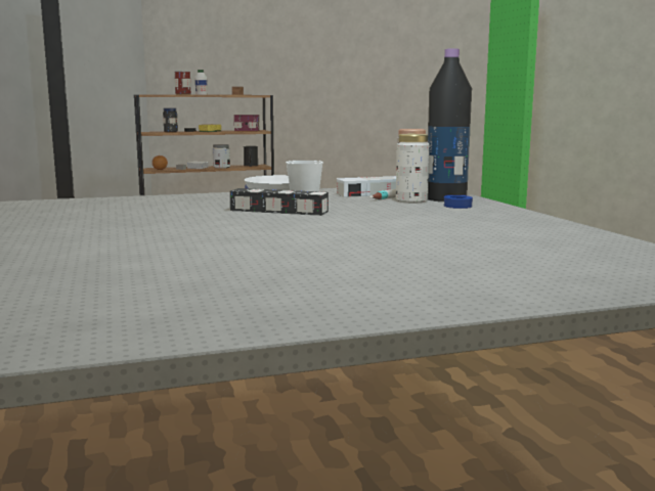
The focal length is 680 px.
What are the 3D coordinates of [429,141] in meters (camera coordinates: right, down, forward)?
(0.213, -0.218, 1.416)

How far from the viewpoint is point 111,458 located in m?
1.68

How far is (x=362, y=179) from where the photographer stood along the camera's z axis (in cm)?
149.7

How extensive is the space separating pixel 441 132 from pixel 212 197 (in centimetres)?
50.8

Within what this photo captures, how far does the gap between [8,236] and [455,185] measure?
0.85m

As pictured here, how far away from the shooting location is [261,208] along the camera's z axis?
1.28 m

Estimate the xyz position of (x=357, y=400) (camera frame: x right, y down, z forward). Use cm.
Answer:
(8.9, 45.9, 200.2)

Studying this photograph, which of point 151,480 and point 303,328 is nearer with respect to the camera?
point 303,328

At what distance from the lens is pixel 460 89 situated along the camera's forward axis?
136.4 centimetres

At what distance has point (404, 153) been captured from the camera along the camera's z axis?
1375mm

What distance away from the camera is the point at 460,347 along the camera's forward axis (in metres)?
0.66

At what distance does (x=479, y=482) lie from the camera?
5.175 ft

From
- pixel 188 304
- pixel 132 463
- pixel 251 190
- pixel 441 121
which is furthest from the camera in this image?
pixel 132 463

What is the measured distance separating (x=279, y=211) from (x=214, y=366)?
707 millimetres

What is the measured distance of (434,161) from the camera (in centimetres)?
140.8

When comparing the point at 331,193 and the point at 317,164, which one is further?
the point at 331,193

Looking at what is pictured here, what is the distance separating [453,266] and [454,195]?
20.45 inches
